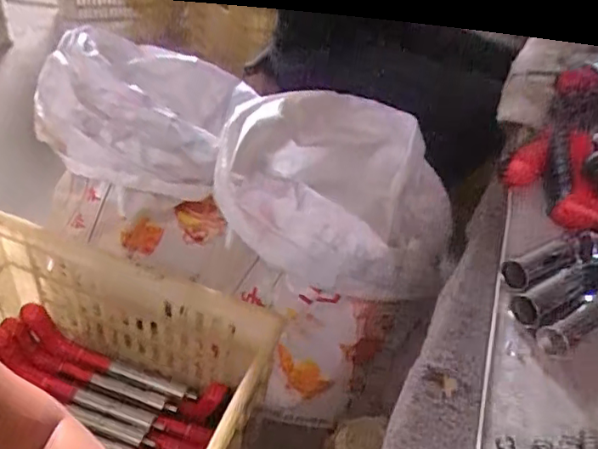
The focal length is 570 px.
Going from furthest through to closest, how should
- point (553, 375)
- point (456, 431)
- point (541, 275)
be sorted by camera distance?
1. point (541, 275)
2. point (553, 375)
3. point (456, 431)

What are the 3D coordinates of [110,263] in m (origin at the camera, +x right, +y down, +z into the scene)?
(-0.280, 0.057, 0.843)

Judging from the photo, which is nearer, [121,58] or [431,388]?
[431,388]

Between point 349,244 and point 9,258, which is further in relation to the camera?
point 9,258

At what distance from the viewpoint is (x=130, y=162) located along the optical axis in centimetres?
87.2

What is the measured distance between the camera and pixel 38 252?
0.879 meters

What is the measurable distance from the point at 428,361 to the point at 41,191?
1531 mm

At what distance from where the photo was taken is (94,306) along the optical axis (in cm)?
91.9

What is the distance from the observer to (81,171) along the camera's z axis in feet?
2.951

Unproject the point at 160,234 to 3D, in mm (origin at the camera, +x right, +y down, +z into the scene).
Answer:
(-253, 18, 1037)

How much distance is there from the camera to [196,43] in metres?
1.729

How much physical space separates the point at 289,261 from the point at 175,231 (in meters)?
0.302

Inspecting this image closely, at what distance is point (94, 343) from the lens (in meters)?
0.969

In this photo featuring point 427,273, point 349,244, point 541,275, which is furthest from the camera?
point 427,273

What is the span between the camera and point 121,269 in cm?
84.0

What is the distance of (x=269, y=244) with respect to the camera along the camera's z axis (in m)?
0.817

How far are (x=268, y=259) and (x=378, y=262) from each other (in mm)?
159

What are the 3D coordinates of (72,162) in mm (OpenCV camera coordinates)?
(-357, -97, 894)

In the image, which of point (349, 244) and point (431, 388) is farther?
point (349, 244)

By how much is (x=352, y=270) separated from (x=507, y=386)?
39.6 centimetres

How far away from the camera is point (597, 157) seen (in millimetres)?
569

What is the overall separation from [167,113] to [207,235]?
26.6 centimetres

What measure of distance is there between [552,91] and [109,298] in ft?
2.401
